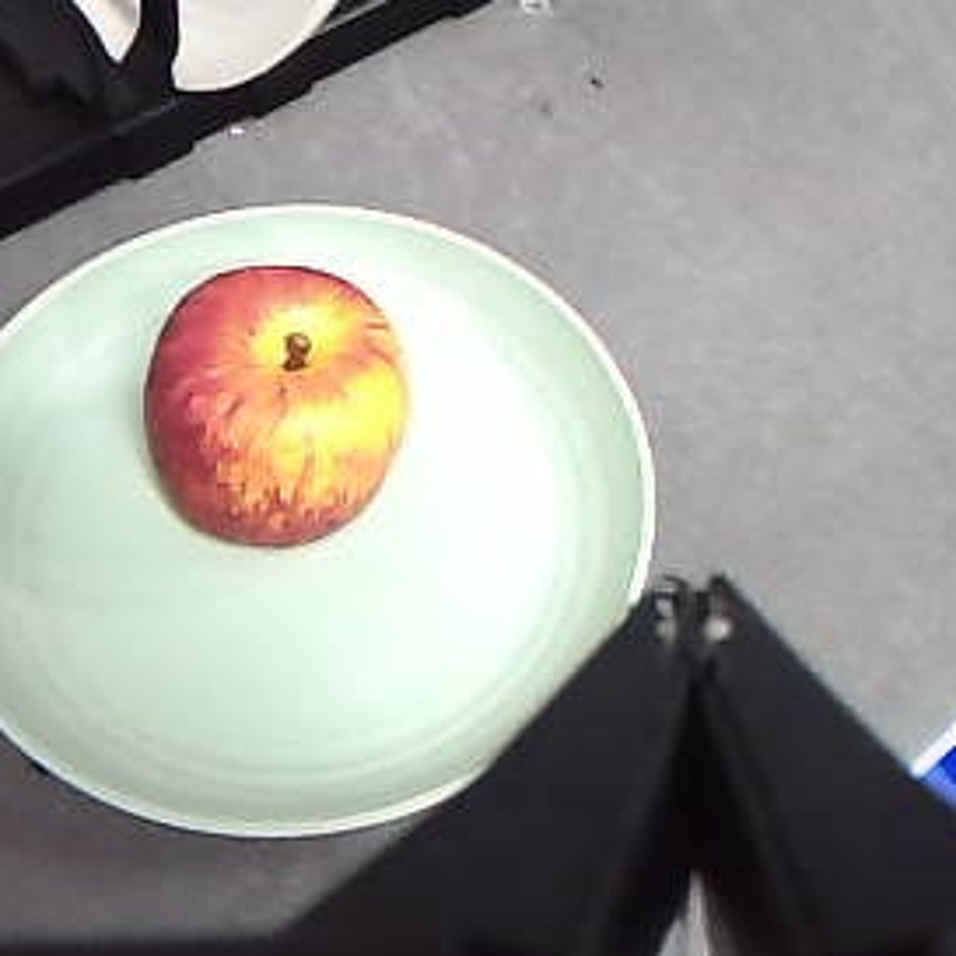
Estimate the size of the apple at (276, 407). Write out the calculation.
Actual size ≈ 7.7 cm
Edge pixels: (276, 267), (276, 544)
Apparent size = 544 - 267 = 277 px
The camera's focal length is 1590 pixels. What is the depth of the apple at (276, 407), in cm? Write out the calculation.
Depth = focal length × actual size / apparent size = 1590 × 7.7 / 277 = 44.2 cm
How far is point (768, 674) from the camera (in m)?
0.11
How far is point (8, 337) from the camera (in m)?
0.46
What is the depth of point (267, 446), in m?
0.43
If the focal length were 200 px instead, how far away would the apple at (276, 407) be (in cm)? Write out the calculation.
Depth = focal length × actual size / apparent size = 200 × 7.7 / 277 = 5.6 cm
